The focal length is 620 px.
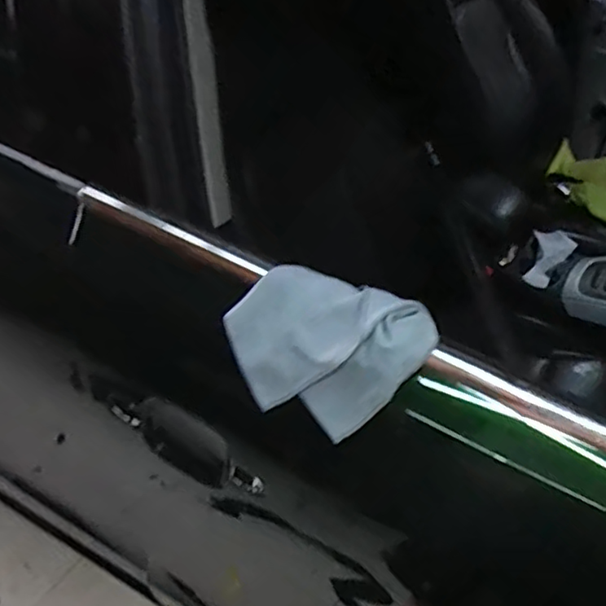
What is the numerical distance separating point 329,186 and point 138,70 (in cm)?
83.7

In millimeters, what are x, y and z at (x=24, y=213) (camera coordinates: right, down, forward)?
(-532, -163, 1299)

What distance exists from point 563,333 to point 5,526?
1.39 metres

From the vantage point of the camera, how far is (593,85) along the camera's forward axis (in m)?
1.81

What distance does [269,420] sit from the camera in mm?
1090

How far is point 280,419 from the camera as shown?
1.08 m

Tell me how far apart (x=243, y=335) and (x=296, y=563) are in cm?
69.2

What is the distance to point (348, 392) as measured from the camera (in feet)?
1.75

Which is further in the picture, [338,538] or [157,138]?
[338,538]

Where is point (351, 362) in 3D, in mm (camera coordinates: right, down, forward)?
(43, 53, 530)

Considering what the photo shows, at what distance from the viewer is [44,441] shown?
5.420 ft

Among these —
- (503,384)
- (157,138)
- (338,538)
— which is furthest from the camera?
(338,538)

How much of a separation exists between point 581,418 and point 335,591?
2.426ft

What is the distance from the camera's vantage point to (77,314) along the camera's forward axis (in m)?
1.50

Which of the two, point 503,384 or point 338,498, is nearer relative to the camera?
point 503,384

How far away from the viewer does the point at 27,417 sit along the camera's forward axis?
166.1cm

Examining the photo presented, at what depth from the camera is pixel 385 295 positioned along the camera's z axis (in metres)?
0.56

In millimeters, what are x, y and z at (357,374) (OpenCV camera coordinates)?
(48, 63, 527)

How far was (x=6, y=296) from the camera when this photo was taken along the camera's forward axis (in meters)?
1.57

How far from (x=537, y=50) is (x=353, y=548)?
4.757 feet

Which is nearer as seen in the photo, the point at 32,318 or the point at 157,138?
the point at 157,138

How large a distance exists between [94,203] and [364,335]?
0.35 m

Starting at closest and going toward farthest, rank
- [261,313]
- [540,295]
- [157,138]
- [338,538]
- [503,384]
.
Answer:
[503,384] < [261,313] < [157,138] < [338,538] < [540,295]
